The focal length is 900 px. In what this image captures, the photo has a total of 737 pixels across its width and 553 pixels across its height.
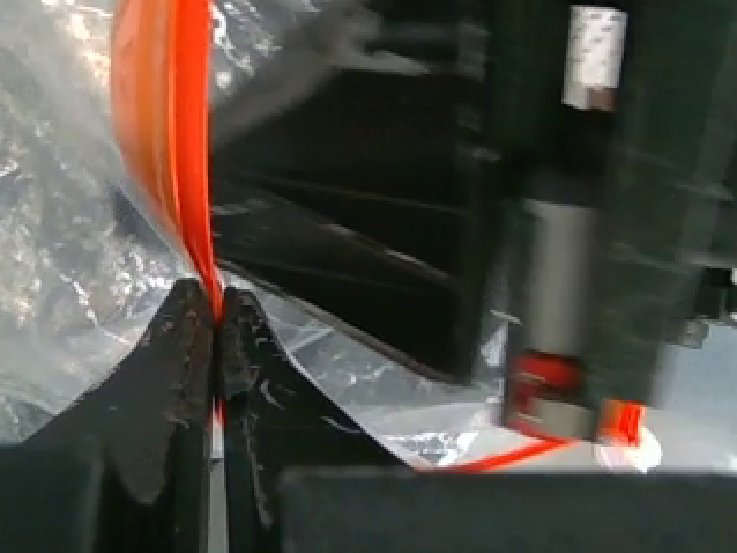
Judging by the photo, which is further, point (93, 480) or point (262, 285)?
point (262, 285)

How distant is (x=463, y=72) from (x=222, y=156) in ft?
0.177

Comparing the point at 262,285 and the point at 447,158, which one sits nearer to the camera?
the point at 447,158

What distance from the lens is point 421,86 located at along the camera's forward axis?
5.03 inches

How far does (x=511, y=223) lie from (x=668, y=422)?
66.9cm

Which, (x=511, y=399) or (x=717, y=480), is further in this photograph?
(x=511, y=399)

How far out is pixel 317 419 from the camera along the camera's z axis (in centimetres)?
9.2

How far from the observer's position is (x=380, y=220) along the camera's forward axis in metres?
0.148

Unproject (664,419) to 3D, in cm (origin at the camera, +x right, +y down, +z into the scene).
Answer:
(22.3, 10.8, 74.3)

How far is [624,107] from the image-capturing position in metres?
0.100

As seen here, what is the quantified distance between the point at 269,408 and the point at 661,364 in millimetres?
57

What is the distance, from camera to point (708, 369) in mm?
789

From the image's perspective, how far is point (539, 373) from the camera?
0.137 meters

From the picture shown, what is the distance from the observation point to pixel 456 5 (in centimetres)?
11.4

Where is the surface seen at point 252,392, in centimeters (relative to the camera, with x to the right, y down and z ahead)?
(-1.3, 1.2, 9.8)

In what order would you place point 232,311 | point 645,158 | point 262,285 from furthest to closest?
point 262,285 > point 232,311 > point 645,158

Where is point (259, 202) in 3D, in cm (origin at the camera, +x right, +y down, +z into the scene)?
(-1.9, -1.3, 15.7)

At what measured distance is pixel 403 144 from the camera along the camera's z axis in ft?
0.448

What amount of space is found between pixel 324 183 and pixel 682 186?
0.199 feet

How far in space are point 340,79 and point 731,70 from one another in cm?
5.7

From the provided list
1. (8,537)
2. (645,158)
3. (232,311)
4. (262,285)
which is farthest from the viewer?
(262,285)

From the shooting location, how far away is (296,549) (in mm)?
35

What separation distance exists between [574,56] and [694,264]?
0.095 feet
